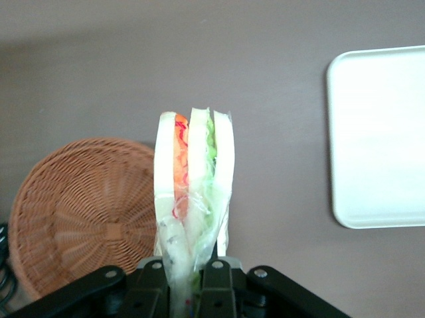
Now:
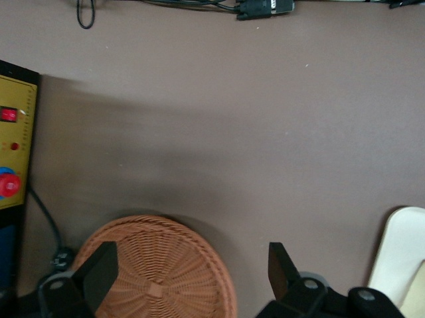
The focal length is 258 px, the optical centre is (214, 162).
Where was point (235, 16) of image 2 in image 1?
out of view
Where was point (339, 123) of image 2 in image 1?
out of view
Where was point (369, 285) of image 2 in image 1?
[332, 148]
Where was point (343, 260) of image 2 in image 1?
[299, 132]
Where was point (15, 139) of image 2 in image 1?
out of view
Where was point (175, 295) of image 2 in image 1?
[137, 230]
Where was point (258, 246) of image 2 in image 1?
hidden
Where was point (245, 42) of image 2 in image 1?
out of view
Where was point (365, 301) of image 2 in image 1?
on the gripper
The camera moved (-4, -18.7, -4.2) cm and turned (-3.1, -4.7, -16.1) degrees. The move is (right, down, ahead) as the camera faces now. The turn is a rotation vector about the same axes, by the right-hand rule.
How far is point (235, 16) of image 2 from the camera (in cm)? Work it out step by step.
Match in image 1: out of view, so can't triangulate
Estimated depth ≈ 42.7 cm
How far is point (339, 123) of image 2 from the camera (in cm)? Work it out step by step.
Match in image 1: out of view, so can't triangulate
Estimated depth ≈ 41.0 cm
